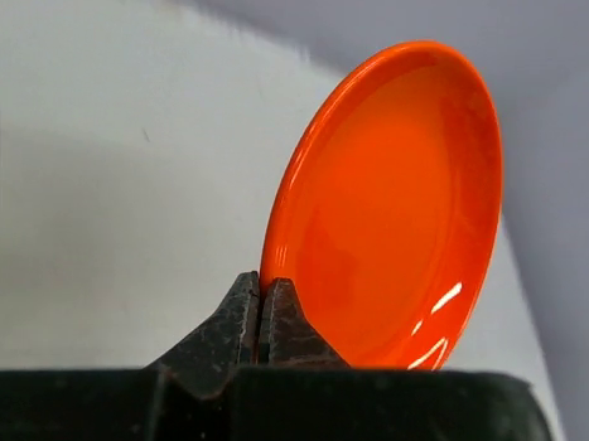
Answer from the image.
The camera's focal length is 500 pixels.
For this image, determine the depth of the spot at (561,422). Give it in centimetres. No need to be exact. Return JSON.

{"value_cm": 73}

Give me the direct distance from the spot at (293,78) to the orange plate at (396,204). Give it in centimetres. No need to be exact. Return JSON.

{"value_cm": 47}

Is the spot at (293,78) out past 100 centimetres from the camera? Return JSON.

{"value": false}

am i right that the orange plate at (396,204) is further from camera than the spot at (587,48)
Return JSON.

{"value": false}

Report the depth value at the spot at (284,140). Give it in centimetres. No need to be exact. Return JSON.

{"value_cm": 59}

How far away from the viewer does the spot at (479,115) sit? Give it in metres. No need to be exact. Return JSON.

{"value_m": 0.21}

